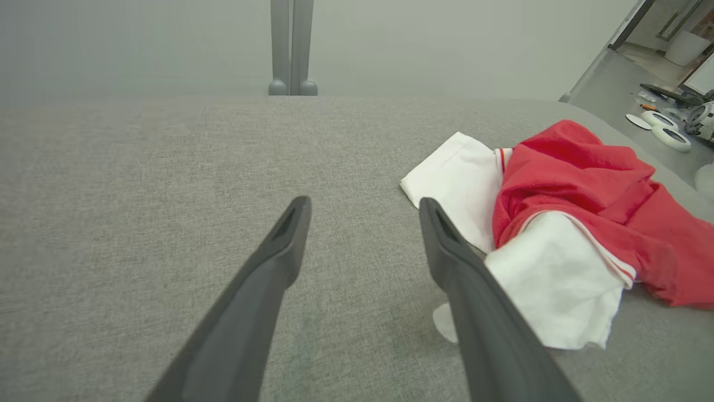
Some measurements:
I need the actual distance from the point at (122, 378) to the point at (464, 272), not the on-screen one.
approx. 0.160 metres
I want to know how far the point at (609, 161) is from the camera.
approx. 0.253 metres
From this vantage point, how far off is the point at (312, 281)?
approx. 0.167 metres
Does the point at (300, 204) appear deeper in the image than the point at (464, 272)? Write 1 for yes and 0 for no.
1
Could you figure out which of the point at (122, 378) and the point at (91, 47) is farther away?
the point at (91, 47)
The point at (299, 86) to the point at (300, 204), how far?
approx. 0.585 metres
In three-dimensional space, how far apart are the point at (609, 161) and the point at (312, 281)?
approx. 0.295 metres
